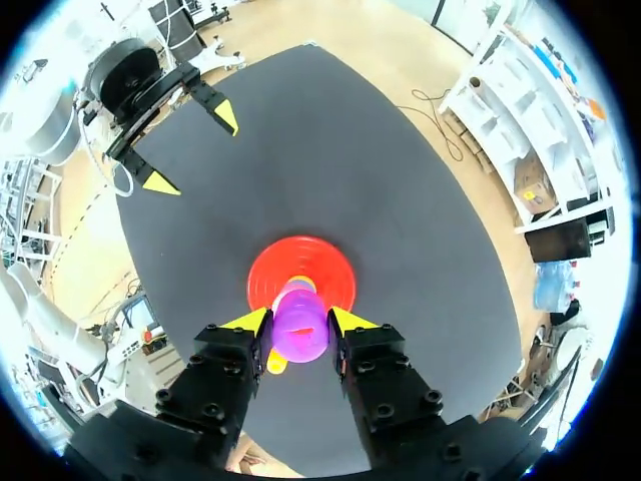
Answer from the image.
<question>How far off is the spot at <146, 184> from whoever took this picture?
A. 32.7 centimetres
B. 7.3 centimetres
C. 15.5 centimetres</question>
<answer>C.</answer>
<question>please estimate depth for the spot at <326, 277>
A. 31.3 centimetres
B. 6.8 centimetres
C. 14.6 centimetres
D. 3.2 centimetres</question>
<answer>A.</answer>
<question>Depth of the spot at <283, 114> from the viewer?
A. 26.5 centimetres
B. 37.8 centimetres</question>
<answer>B.</answer>
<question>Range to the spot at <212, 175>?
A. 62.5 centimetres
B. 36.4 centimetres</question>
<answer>B.</answer>
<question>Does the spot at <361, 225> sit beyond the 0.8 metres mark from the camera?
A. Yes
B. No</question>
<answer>B.</answer>
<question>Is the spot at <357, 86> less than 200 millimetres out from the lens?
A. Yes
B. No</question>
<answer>B.</answer>
